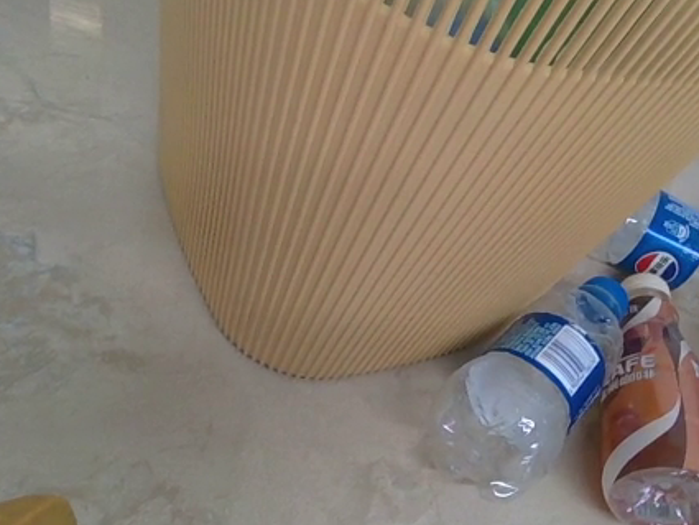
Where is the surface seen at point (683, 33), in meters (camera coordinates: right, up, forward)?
(0.088, 0.060, 0.164)

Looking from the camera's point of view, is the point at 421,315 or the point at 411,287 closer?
the point at 411,287

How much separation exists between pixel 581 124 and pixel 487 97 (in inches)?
1.39

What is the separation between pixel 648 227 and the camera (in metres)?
0.401

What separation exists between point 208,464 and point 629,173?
0.207m

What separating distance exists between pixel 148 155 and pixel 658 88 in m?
0.280

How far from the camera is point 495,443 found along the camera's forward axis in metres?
0.292

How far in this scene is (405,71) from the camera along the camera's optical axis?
168mm

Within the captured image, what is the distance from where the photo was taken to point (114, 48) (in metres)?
0.422

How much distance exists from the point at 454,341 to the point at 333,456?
8.6 cm

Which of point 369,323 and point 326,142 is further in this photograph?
point 369,323

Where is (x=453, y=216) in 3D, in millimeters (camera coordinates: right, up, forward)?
(35, 15, 214)

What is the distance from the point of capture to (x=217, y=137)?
24.7 centimetres

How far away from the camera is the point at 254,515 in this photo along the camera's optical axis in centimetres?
27.0

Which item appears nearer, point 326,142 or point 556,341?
point 326,142

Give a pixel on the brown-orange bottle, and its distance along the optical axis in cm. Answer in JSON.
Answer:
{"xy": [660, 427], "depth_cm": 29.1}

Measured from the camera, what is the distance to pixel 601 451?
0.315 meters

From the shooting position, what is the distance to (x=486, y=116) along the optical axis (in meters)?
0.176
